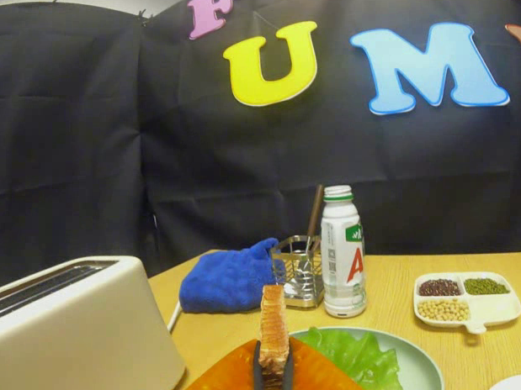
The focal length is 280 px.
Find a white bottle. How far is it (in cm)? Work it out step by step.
Position in the image: (340, 225)
Opposite edges: (321, 252), (364, 250)
Size in pixels = √((364 - 321)² + (252 - 250)²) = 43 px
True size ≈ 5.8 cm
Distance = focal length · true size / size in pixels = 280 · 5.8 / 43 = 37.8 cm
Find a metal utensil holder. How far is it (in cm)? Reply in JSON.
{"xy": [295, 253], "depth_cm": 41.8}
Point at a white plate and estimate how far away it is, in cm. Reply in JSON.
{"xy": [419, 371], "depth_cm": 20.3}
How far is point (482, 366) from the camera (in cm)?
19.8
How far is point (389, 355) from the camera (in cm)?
22.9
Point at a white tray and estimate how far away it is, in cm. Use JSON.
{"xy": [493, 308], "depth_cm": 27.9}
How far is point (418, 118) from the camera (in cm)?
52.0
